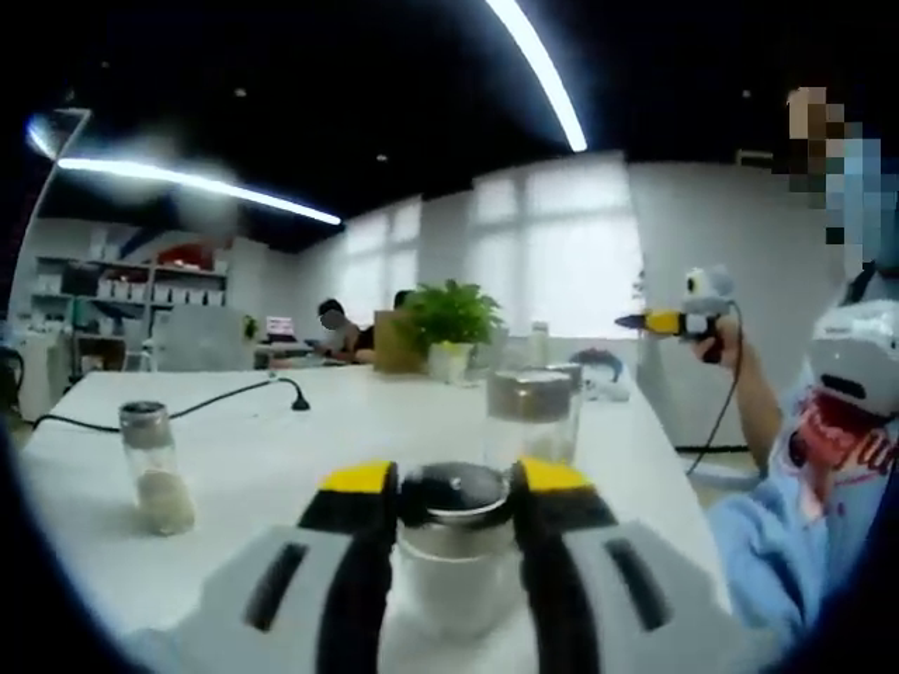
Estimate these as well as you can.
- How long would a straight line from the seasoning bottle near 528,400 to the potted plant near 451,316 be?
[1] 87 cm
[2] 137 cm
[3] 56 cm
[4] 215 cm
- [1] 87 cm
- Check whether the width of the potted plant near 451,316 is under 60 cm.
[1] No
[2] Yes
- [2] Yes
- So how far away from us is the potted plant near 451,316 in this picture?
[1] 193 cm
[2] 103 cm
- [2] 103 cm
